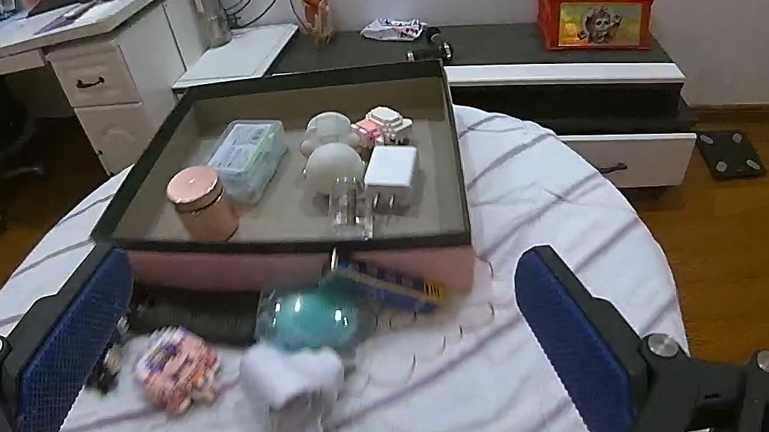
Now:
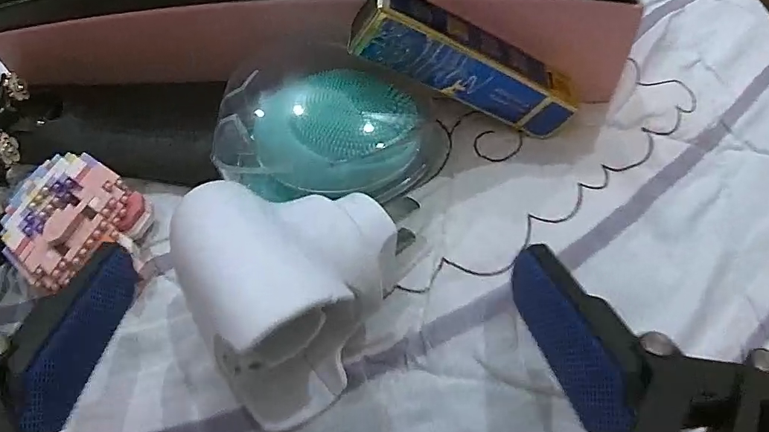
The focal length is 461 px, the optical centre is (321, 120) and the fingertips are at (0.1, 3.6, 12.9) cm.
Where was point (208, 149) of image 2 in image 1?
[250, 329]
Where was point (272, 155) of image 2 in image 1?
[284, 333]
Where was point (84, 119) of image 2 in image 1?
[172, 307]
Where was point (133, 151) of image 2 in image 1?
[206, 327]
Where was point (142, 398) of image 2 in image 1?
out of view
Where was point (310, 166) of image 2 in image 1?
[303, 337]
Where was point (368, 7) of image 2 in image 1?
[328, 263]
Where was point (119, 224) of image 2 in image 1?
[205, 366]
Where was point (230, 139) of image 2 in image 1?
[263, 325]
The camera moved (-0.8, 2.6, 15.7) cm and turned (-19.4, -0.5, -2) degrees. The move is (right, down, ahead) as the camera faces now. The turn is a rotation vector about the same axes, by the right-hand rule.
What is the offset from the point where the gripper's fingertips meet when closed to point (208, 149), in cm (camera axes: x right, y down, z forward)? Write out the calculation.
Same point in image 1: (250, 329)
Lens distortion: too large to triangulate
Depth by eye: about 16.0 cm
Right of the camera = (x - centre x) * depth / focal length = (208 - 321) * 16.0 / 461 = -3.9 cm
Down from the camera = (y - centre y) * depth / focal length = (149 - 120) * 16.0 / 461 = 1.0 cm
Offset = (right, down, depth) - fingertips = (-3.9, 1.0, 16.0) - (0.1, 3.6, 12.9) = (-4.0, -2.6, 3.1) cm
Between the fingers? no
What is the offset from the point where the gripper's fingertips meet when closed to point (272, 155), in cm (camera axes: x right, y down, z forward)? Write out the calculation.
Same point in image 1: (284, 333)
Lens distortion: too large to triangulate
Depth by eye: about 13.9 cm
Right of the camera = (x - centre x) * depth / focal length = (272 - 321) * 13.9 / 461 = -1.5 cm
Down from the camera = (y - centre y) * depth / focal length = (155 - 120) * 13.9 / 461 = 1.1 cm
Offset = (right, down, depth) - fingertips = (-1.5, 1.1, 13.9) - (0.1, 3.6, 12.9) = (-1.6, -2.5, 1.0) cm
Between the fingers? no
